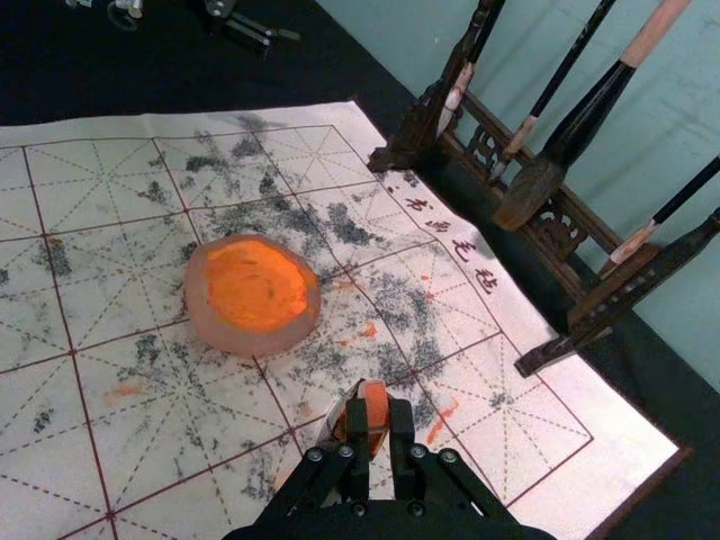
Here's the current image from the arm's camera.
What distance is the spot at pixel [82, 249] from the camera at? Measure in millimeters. ~313 mm
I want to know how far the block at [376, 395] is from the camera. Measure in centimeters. ~15.9 cm
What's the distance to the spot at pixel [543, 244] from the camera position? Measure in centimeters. ~36.2 cm
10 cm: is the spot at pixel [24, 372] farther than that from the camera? yes
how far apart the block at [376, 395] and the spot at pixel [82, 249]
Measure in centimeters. ~26.1 cm
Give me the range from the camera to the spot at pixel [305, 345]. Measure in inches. ~12.1 in
